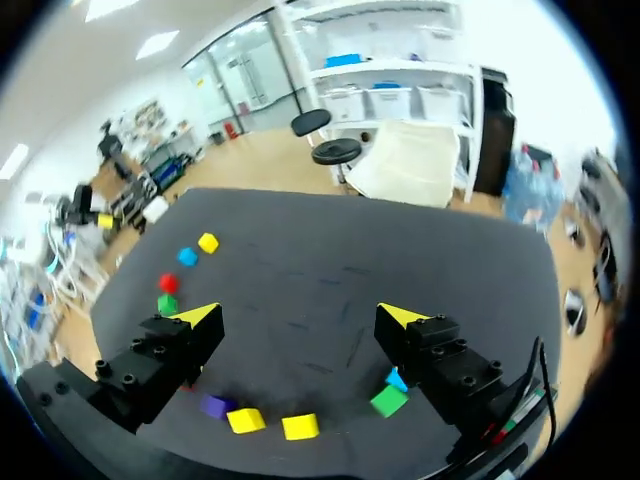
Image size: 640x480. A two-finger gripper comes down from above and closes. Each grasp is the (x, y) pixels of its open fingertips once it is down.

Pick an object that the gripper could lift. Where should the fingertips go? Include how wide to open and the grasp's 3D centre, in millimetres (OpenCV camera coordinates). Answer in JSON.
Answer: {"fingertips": [[164, 295], [178, 275]], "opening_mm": 59, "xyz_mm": [-306, 120, 398]}

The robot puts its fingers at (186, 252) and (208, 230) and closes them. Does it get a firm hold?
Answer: No

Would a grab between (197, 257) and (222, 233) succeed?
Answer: Yes

